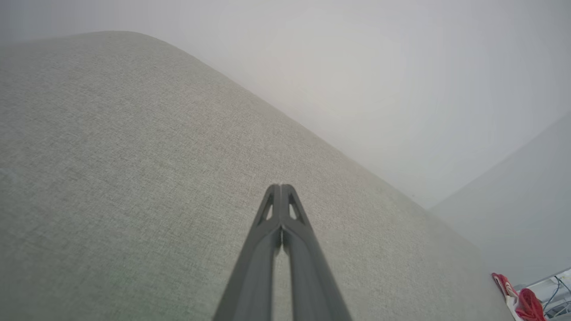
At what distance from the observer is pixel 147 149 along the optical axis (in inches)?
8.28

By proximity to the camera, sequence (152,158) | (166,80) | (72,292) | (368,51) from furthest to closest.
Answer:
(368,51), (166,80), (152,158), (72,292)

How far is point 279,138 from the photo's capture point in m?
0.345

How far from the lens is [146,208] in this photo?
0.175m

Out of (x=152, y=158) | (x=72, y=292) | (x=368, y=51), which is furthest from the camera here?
(x=368, y=51)

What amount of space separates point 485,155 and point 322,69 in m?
0.583

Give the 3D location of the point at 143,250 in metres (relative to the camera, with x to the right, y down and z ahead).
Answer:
(-0.101, 0.070, 0.156)

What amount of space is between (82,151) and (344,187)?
1.023ft

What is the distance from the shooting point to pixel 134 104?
24.2 centimetres

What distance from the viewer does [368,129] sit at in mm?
638

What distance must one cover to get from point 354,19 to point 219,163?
0.460 meters

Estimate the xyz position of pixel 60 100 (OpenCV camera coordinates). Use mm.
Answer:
(-209, -52, 197)

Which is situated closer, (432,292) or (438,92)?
(432,292)

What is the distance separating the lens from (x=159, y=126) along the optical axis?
23.8cm

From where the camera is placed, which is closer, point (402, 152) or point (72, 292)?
point (72, 292)

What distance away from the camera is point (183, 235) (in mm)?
176

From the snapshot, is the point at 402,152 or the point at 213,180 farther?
the point at 402,152

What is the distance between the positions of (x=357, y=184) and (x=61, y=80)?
0.403 meters

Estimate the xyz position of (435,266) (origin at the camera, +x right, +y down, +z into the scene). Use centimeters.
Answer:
(22.7, 16.7, 31.5)

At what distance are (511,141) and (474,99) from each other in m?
0.212

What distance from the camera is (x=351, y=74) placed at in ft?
1.818

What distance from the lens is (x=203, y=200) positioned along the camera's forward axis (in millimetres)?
205

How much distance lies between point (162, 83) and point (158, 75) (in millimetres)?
21
